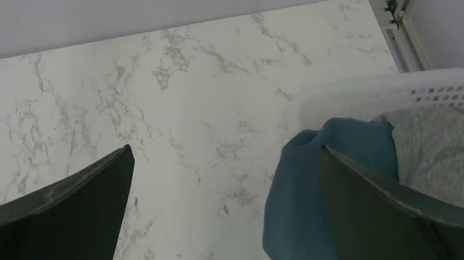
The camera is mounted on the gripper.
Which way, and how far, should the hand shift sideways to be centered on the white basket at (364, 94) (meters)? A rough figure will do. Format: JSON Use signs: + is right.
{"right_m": 0.16}
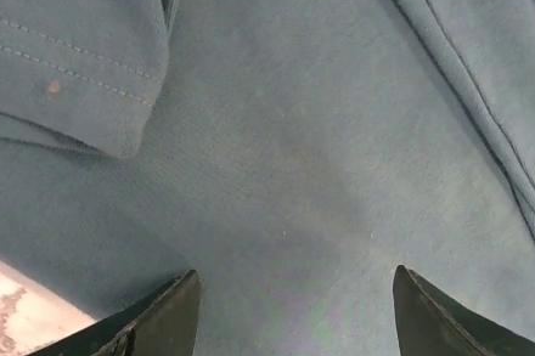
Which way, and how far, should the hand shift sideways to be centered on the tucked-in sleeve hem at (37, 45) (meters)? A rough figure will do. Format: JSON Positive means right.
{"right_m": -0.06}
